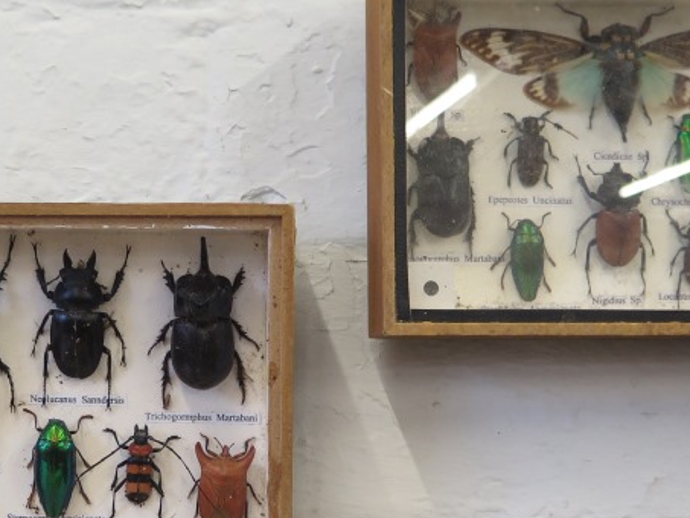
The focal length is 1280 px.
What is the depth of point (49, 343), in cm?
49.3
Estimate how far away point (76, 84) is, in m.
0.501
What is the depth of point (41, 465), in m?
0.490
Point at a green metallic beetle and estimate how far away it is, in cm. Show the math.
Location: (55, 466)
Opposite edges: (51, 517), (58, 419)
Size in pixels = √((58 - 51)² + (517 - 419)²) = 98 px
Physical size ≈ 3.8 cm
Distance from the camera = focal length × physical size / size in pixels = 1280 × 3.8 / 98 = 49.6 cm
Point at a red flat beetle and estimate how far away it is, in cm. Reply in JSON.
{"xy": [224, 488], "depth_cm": 48.3}
